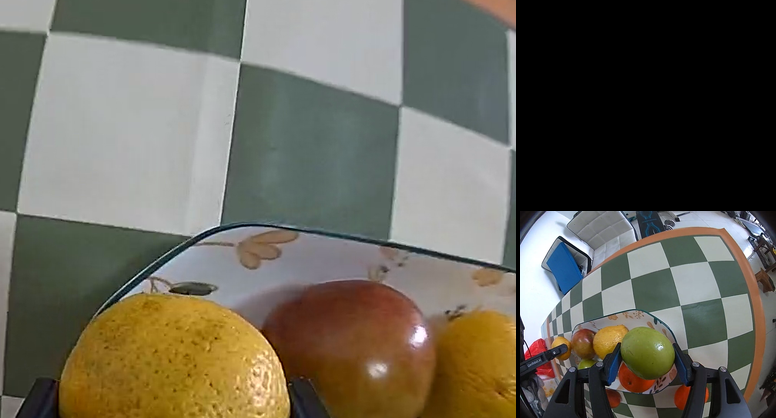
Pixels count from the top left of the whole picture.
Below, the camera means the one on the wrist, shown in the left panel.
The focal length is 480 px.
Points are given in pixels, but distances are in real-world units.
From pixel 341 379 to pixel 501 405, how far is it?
0.260 ft

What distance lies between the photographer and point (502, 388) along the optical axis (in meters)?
0.158

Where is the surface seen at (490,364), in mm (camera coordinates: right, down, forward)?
(93, 57, 162)

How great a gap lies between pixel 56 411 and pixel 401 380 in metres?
0.103

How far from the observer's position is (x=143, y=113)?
181mm

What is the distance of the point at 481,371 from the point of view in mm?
162

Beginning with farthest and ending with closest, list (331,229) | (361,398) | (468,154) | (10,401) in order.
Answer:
1. (468,154)
2. (331,229)
3. (10,401)
4. (361,398)

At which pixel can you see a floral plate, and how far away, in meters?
(243, 241), 0.167 meters

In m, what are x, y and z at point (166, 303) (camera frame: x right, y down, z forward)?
(-0.020, 0.021, 0.103)

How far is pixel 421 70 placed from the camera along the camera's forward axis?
22.3 cm

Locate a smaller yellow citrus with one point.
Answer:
(482,380)

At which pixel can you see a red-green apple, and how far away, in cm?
[355,364], 13.4 cm

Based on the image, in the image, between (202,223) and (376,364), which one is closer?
(376,364)

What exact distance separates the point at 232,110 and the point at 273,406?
129 millimetres

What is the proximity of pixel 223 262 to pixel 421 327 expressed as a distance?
0.241ft

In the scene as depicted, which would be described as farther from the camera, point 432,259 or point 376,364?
point 432,259

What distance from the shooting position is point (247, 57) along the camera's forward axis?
195mm

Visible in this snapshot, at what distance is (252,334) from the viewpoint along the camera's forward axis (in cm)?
10.4

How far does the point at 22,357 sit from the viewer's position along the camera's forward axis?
163 millimetres

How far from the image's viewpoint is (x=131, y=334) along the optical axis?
0.094 meters
